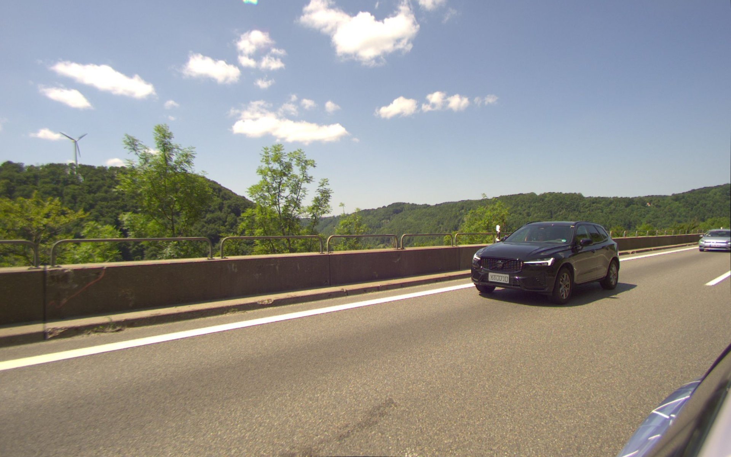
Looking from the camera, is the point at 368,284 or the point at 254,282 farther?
the point at 368,284

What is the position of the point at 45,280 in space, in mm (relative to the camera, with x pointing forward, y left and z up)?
(5404, 4500, -776)

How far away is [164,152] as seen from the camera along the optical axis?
539 inches

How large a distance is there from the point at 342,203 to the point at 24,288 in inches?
638

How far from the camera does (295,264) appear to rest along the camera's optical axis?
26.4 feet

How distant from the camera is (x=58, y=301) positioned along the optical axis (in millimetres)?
5473

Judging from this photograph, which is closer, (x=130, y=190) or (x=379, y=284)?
(x=379, y=284)

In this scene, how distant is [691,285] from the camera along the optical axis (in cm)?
967

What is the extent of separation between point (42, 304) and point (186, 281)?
1.93 m

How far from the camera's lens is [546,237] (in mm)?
9475

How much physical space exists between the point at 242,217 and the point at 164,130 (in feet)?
13.7

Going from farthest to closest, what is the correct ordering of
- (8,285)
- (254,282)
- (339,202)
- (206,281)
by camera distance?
(339,202) → (254,282) → (206,281) → (8,285)

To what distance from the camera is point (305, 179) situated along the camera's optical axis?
618 inches

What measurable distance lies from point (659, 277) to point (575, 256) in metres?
5.96

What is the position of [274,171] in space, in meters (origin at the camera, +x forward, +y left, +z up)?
(14.62, 3.34, 1.94)

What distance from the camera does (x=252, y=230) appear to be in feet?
50.8

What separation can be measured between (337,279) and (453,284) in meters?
3.02

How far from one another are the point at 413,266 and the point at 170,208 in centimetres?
889

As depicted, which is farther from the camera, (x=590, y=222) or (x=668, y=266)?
(x=668, y=266)

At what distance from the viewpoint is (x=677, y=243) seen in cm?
2778

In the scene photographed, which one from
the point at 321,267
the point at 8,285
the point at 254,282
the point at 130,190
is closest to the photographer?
the point at 8,285

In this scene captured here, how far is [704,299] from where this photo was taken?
7.81 m

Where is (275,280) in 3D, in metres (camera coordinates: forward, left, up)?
(7.75, 1.74, -1.10)
